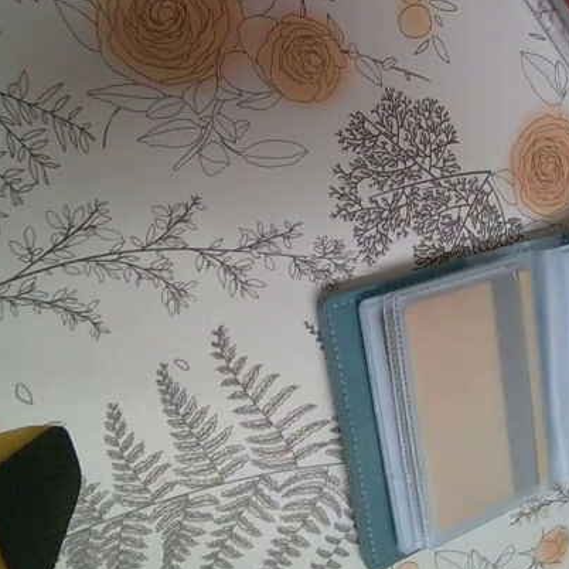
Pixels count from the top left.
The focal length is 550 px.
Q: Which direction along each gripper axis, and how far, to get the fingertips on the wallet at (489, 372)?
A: The gripper should go 0.055 metres right, 0.056 metres down and 0.091 metres forward.
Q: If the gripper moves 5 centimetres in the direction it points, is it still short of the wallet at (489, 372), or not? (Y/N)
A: Y.
